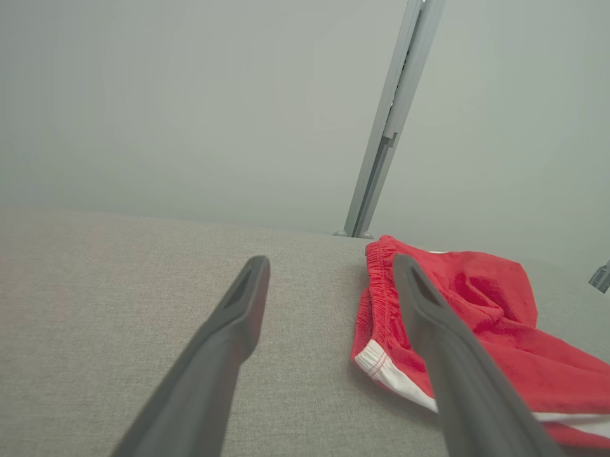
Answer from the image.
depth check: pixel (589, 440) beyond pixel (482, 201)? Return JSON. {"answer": false}
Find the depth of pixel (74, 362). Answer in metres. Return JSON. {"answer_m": 0.21}
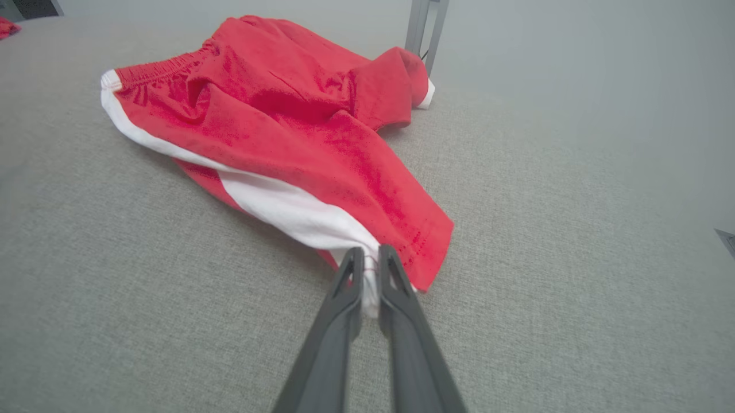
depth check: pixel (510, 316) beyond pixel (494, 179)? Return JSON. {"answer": false}
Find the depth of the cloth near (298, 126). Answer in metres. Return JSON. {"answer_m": 0.23}
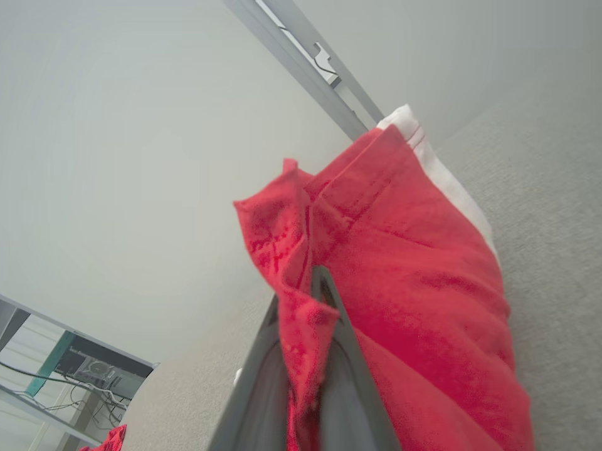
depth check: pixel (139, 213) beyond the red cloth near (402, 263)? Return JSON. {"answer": true}
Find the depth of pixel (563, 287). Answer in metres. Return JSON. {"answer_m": 0.14}
